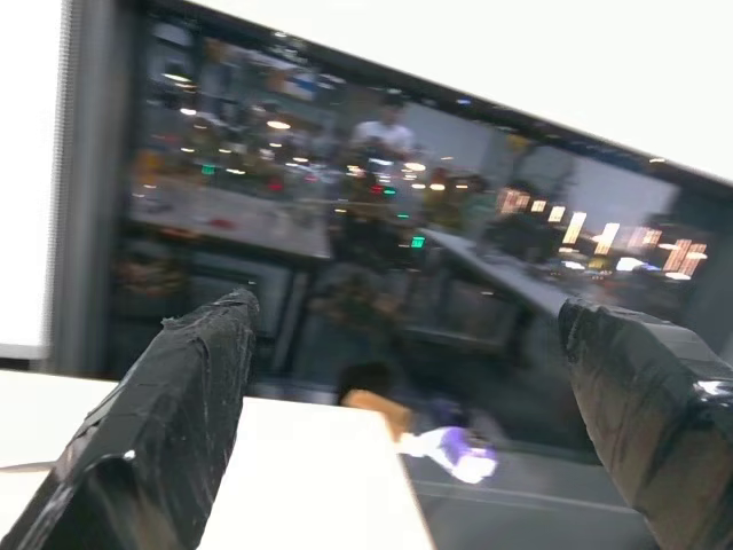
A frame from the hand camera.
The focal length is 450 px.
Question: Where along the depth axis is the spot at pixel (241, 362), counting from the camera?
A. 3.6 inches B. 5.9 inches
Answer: A.

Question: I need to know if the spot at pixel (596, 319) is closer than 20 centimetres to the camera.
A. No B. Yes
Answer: B.

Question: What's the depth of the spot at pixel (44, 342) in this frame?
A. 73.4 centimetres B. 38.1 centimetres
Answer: A.

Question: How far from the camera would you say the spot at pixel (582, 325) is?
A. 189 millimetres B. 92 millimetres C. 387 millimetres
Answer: B.

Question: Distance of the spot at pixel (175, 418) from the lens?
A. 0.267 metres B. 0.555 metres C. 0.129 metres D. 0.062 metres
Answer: D.

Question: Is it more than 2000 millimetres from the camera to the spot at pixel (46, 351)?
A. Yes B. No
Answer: B.

